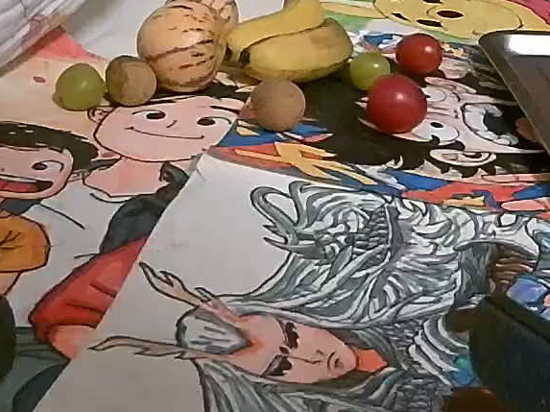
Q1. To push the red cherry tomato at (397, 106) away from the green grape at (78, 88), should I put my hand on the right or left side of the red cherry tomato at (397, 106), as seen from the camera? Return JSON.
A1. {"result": "left"}

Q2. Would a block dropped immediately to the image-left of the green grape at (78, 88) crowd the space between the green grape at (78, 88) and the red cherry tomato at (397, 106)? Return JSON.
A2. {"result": "no"}

